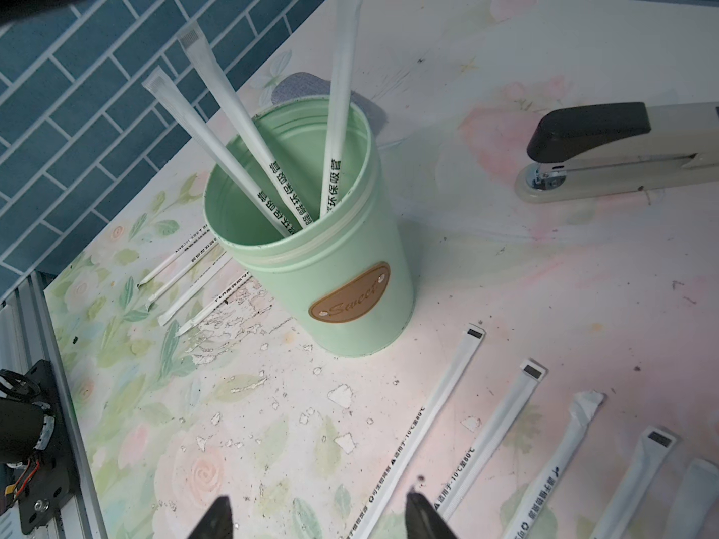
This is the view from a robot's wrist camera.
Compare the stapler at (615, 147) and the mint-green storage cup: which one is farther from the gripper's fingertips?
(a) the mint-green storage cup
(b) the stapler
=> b
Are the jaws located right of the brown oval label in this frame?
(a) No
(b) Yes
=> a
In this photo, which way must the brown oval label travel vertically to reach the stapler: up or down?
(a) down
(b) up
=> b
